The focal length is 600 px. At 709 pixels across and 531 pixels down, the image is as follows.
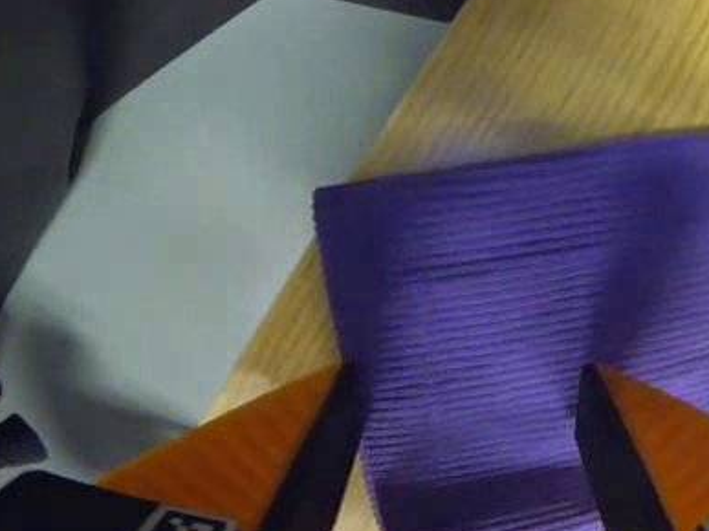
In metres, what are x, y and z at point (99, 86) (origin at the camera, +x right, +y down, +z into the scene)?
(-0.348, -0.246, 0.696)

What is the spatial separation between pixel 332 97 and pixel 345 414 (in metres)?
0.730

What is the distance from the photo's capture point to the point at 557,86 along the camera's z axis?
13.1cm

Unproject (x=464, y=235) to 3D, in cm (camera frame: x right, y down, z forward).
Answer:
(2.6, -0.8, 13.6)

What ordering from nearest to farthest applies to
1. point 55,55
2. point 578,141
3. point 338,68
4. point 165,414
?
point 578,141 < point 55,55 < point 338,68 < point 165,414

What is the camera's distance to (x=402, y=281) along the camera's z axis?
0.140 meters

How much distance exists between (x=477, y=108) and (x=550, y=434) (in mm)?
99

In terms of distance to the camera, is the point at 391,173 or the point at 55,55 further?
the point at 55,55

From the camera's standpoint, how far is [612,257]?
13.5 centimetres

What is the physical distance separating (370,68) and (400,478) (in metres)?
0.739

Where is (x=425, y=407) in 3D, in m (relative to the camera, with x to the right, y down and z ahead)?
(0.017, 0.042, 0.147)

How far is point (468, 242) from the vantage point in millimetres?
137

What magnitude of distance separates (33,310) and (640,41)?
1.013 metres

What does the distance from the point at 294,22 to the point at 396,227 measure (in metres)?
0.740

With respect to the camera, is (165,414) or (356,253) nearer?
(356,253)

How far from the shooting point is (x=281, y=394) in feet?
0.440

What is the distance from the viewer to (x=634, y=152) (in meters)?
0.128

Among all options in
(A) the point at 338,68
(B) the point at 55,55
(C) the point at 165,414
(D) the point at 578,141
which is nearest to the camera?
(D) the point at 578,141

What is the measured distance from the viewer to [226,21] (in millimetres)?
754

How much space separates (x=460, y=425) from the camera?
0.147 m

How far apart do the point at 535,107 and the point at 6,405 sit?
1170 millimetres

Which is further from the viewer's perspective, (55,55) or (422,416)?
(55,55)

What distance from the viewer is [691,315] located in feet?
0.451
